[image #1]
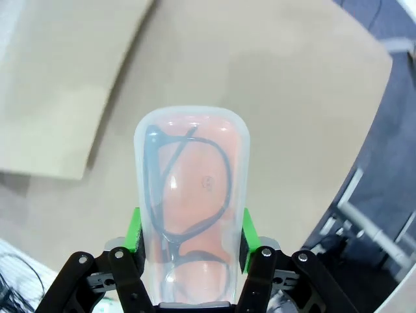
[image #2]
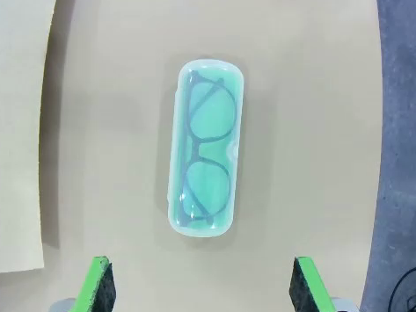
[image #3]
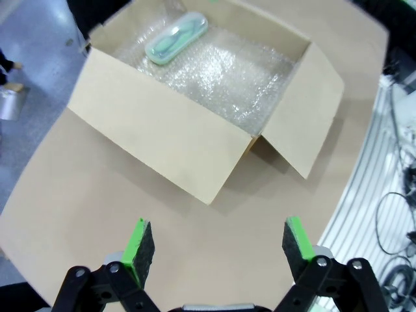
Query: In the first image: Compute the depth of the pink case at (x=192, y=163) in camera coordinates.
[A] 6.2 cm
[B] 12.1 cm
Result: B
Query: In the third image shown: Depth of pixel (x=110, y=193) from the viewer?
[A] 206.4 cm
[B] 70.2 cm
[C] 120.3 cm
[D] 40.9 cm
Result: D
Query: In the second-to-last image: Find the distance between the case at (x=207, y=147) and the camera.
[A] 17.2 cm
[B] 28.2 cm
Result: B
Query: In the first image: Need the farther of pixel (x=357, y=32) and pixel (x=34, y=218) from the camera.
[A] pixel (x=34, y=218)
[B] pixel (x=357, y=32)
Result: A
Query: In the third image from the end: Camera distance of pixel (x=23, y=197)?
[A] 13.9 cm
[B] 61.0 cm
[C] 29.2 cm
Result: C
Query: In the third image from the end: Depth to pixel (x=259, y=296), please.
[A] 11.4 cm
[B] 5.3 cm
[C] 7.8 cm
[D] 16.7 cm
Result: C
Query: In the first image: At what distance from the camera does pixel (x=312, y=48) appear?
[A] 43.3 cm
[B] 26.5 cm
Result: B
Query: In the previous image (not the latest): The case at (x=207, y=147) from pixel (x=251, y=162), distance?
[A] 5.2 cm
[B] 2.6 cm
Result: A
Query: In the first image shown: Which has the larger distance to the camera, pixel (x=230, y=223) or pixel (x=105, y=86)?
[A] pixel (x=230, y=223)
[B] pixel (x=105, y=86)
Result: B
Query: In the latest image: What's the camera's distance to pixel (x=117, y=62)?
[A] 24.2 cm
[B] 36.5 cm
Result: B
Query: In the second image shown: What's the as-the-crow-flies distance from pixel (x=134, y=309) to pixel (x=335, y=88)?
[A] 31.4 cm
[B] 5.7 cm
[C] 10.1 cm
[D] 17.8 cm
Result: A
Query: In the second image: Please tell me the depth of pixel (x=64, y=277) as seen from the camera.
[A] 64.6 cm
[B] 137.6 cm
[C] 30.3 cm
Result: C
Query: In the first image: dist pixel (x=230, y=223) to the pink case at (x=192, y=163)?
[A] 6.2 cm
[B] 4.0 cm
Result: B
